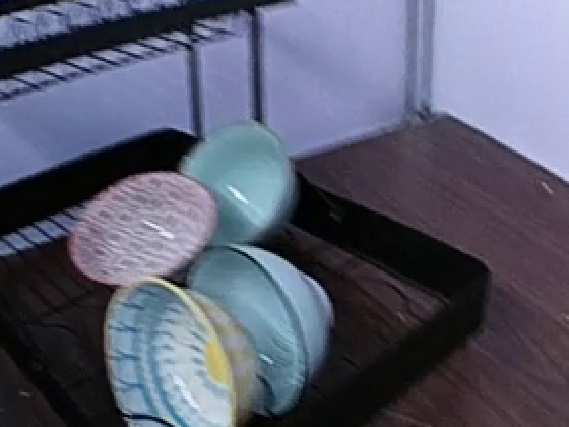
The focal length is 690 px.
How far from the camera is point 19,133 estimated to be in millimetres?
660

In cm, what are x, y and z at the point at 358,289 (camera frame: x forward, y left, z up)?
(54.6, -5.9, -6.0)

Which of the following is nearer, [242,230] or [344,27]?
[242,230]

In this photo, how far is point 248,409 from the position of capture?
1.213 ft

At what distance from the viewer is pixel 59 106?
0.672m

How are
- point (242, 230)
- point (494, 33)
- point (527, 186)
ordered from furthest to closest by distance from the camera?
point (494, 33)
point (527, 186)
point (242, 230)

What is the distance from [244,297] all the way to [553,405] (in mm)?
231

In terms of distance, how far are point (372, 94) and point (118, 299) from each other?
21.53 inches

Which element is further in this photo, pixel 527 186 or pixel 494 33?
pixel 494 33

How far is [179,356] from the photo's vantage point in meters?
0.442

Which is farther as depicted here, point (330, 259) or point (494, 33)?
point (494, 33)

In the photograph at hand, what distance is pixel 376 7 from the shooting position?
818 millimetres

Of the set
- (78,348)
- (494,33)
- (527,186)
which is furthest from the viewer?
(494,33)

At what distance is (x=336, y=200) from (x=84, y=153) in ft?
0.958

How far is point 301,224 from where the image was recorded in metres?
0.612

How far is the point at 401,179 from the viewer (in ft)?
2.368

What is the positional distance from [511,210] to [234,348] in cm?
39.6

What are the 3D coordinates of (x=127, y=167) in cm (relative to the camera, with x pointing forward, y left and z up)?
(70.2, 16.2, 4.8)

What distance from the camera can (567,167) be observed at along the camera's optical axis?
71.2 cm

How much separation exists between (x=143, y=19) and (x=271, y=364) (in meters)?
0.231

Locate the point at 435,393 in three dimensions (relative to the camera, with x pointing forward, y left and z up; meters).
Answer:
(0.467, -0.107, -0.125)

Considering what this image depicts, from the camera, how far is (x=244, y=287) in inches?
16.80

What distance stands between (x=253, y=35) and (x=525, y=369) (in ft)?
1.123
